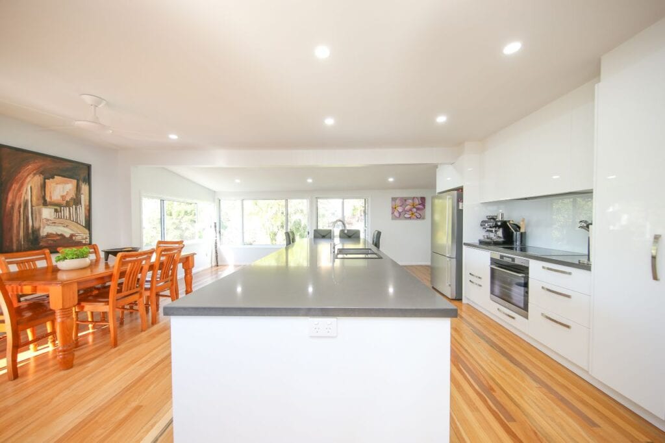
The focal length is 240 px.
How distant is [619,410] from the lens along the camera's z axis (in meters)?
1.54

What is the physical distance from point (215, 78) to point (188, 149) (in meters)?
2.37

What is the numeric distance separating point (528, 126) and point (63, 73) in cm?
416

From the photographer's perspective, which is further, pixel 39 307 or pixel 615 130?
pixel 39 307

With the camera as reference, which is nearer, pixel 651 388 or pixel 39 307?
pixel 651 388

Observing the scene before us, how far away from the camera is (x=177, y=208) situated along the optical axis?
5.41 m

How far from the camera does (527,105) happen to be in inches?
92.9

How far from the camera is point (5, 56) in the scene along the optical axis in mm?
1625

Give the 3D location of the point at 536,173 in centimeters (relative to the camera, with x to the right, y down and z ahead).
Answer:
(206, -49, 246)

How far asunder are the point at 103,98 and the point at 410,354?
3.15 m

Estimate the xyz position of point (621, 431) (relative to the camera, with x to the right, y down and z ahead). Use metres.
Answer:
(1.65, 1.20, 1.39)

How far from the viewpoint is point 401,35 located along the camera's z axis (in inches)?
57.1

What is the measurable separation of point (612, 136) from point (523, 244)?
1.73 metres

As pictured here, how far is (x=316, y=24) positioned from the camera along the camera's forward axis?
4.50ft

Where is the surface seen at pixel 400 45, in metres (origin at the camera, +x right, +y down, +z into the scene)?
(0.43, -1.11, 1.53)

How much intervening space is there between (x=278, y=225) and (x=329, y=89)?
5.12m

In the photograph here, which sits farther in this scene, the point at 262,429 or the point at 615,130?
the point at 615,130

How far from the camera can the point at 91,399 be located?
1.64m

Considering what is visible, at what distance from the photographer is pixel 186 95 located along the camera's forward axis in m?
2.15

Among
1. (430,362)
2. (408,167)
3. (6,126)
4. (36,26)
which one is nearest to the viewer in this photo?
(430,362)

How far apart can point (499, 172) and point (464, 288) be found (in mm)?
1665

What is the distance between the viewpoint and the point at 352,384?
100 centimetres

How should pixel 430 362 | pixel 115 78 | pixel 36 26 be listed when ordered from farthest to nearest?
pixel 115 78 > pixel 36 26 > pixel 430 362
